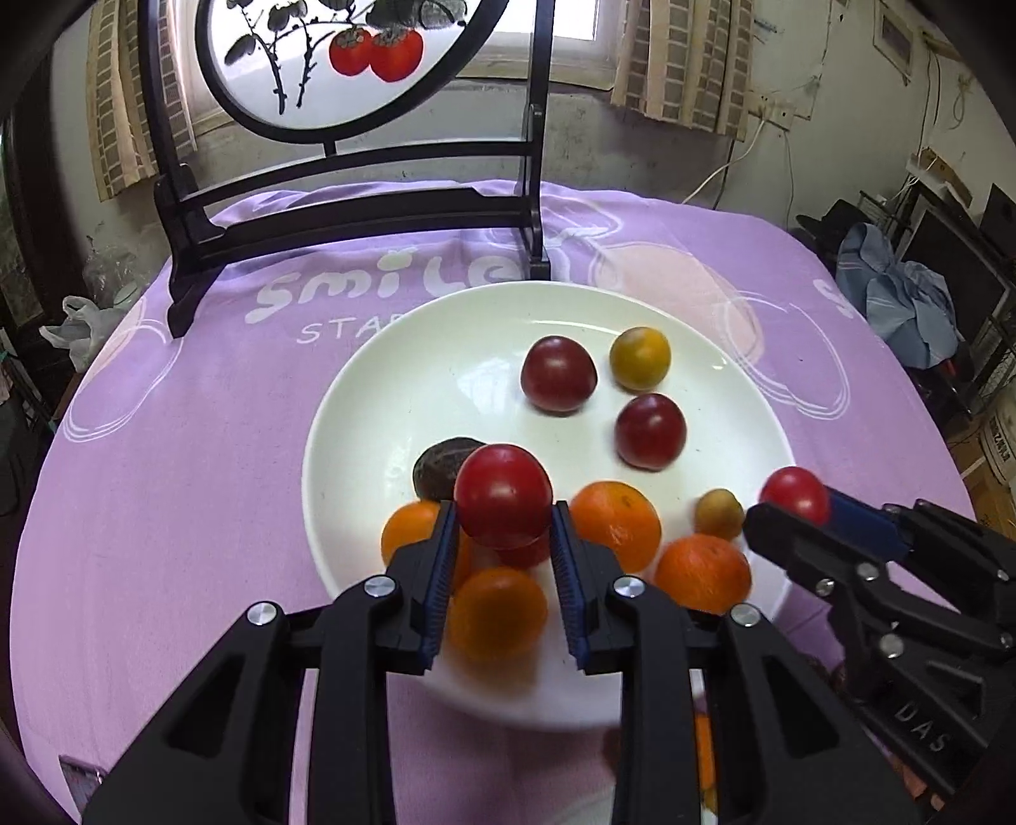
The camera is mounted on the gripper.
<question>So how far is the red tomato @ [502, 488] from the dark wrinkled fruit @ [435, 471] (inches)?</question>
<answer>2.3 in</answer>
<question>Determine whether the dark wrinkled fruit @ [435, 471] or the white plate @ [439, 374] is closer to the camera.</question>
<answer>the dark wrinkled fruit</answer>
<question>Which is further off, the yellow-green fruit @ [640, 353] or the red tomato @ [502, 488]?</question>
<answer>the yellow-green fruit</answer>
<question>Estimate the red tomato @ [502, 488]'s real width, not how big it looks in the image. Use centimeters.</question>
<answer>2.9 cm</answer>
